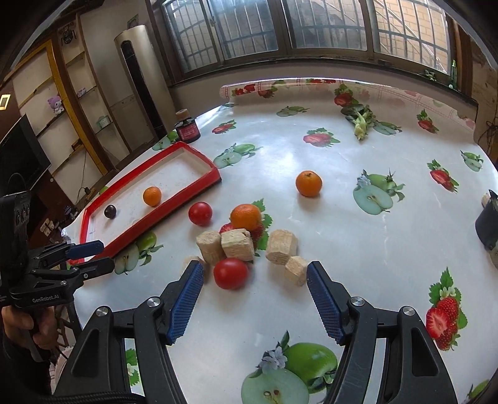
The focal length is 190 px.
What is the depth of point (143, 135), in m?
1.88
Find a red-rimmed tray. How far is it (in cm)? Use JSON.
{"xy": [179, 170], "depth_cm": 37.2}
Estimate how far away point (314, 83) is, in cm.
42.5
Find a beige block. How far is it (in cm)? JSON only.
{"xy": [282, 241], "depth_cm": 18.6}
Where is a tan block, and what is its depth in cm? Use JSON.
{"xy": [237, 244], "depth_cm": 18.8}
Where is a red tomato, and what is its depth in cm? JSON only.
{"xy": [230, 272], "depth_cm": 17.3}
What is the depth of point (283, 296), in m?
0.17
